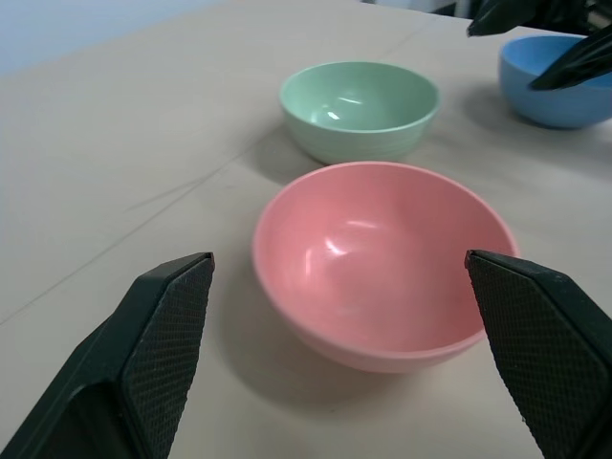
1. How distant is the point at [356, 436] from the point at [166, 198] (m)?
Just about 0.224 m.
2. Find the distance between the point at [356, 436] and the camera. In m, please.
I'd estimate 0.174 m.
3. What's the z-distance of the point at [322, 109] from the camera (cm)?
Looks like 37.0 cm.
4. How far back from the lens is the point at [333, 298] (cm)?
The camera is 22.9 cm from the point at [333, 298].
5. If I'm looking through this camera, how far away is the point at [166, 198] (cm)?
It's roughly 30.4 cm from the lens.
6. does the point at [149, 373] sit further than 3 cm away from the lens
Yep
